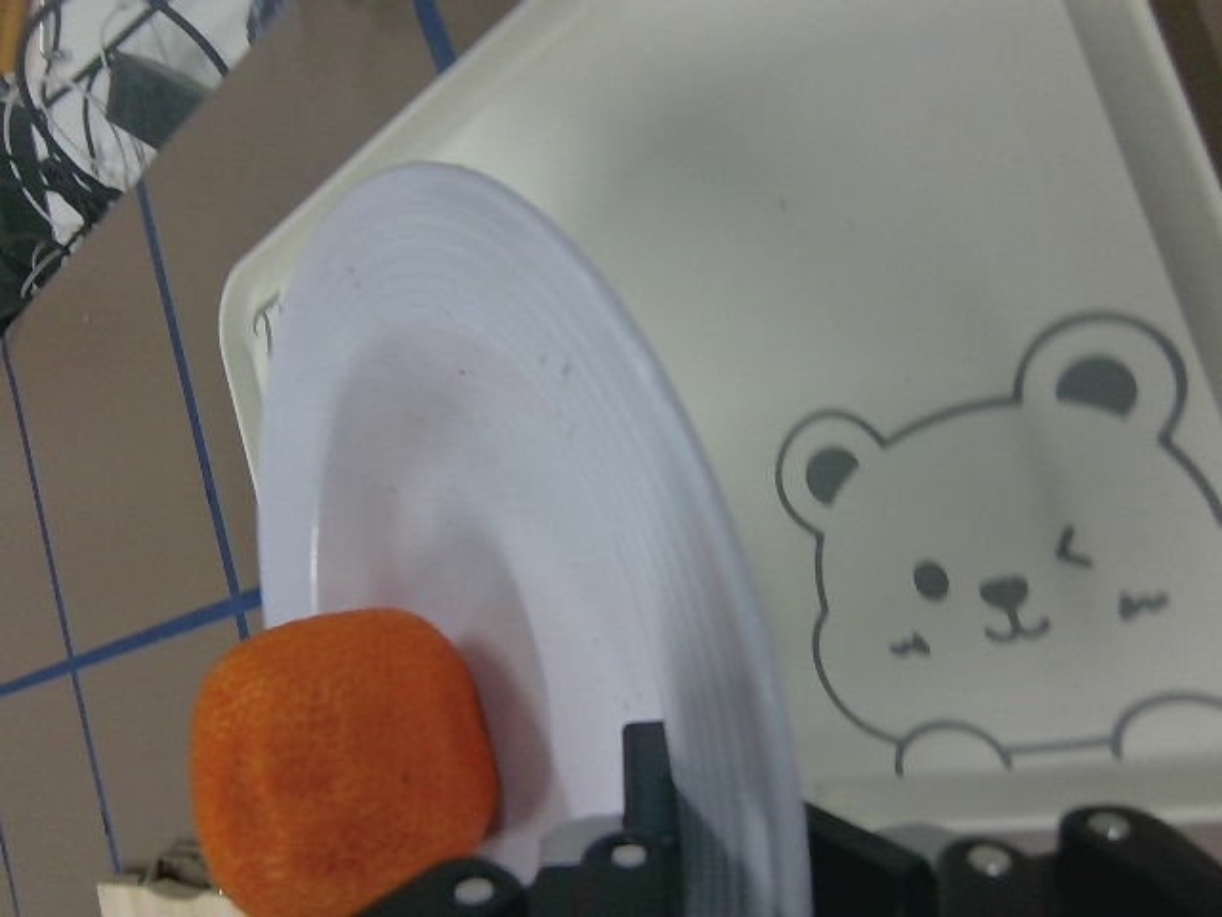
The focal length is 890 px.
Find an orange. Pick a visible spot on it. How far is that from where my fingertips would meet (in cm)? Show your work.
Where the fingertips would meet: pixel (680, 778), depth ~ 16.0 cm
Orange: pixel (344, 755), depth ~ 26.0 cm
Forward = object depth - fingertip depth = 26.0 - 16.0 = 10.0 cm
Right of the fingertips ~ -9.1 cm
Down from the fingertips ~ 2.9 cm
Distance = sqrt(forward**2 + right**2 + down**2) = sqrt(10.0**2 + (-9.1)**2 + 2.9**2) = 13.8 cm
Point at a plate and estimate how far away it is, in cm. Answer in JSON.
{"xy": [497, 478], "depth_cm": 22.7}
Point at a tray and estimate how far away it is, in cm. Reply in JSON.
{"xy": [860, 249], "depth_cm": 23.6}
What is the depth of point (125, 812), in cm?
57.9
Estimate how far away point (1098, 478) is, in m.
0.206
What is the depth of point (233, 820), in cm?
25.2
